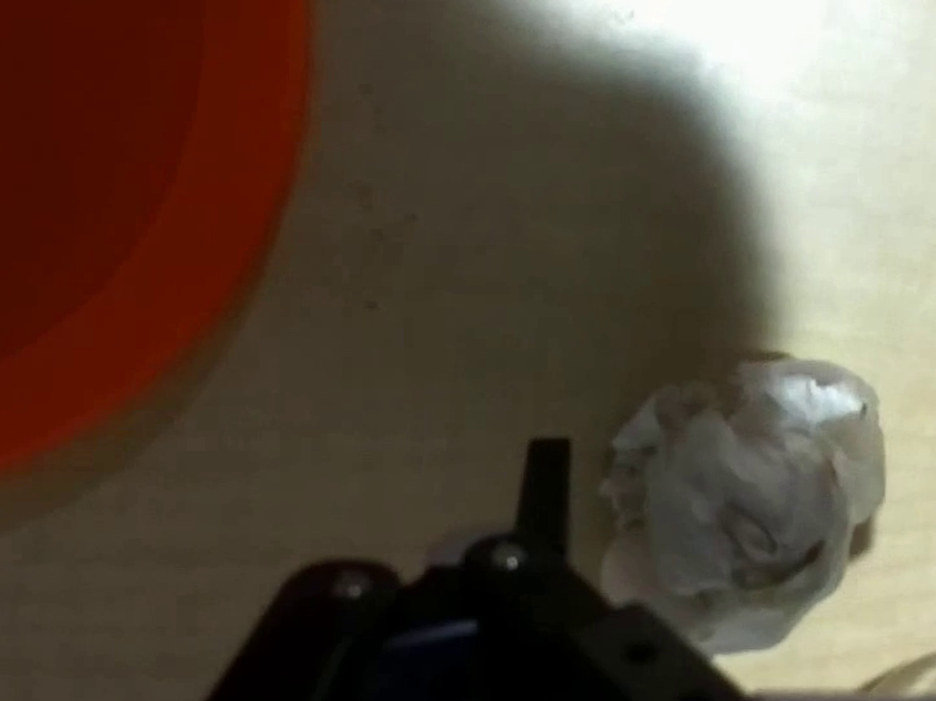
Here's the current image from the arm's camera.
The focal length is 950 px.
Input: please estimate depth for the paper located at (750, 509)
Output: 166 mm.
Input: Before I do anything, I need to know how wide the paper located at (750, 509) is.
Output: 54 mm.
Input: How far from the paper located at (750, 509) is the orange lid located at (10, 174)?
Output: 133 mm.
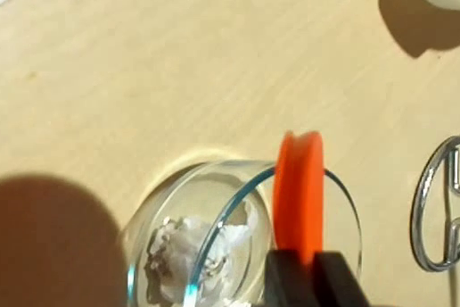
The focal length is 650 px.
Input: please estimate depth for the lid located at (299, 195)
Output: 169 mm.
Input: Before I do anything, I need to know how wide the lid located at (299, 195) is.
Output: 13 mm.
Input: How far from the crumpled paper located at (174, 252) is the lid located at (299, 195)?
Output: 225 mm.
